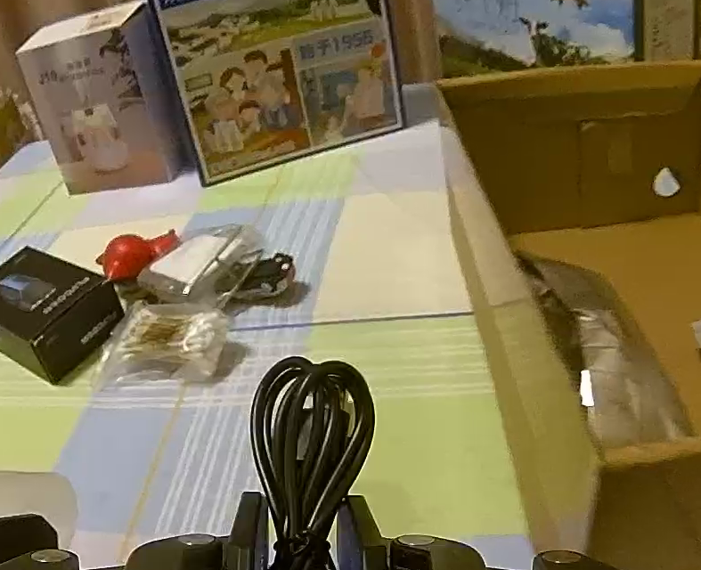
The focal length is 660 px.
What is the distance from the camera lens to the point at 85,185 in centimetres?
68.9

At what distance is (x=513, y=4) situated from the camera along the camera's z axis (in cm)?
62.0

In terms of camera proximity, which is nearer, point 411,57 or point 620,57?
point 620,57

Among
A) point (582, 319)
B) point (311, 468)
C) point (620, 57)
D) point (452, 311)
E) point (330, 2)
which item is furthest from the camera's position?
point (330, 2)

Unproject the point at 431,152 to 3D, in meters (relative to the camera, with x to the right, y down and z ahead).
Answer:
(0.079, -0.128, 0.636)

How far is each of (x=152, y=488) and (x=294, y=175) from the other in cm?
36.7

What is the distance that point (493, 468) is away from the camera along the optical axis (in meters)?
0.331

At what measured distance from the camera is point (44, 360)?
16.76 inches

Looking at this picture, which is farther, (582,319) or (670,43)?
(670,43)

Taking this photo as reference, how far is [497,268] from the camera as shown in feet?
0.933

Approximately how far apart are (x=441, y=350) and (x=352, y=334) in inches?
2.39

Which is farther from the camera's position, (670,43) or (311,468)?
(670,43)

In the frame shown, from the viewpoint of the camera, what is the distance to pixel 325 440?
146mm

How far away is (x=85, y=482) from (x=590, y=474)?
298 mm

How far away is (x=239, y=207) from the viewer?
0.606 meters

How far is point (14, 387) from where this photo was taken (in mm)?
443

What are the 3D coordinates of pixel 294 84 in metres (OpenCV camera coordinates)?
(-0.052, -0.195, 0.626)

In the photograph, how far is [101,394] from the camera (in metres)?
0.422

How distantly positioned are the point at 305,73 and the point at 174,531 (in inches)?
17.84

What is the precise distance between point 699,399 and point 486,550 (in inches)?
6.10

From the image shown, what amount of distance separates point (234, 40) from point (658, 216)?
15.66 inches

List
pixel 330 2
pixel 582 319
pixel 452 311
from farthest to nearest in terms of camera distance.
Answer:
pixel 330 2 → pixel 452 311 → pixel 582 319

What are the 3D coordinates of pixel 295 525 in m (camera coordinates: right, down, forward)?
(-0.011, 0.048, 0.128)
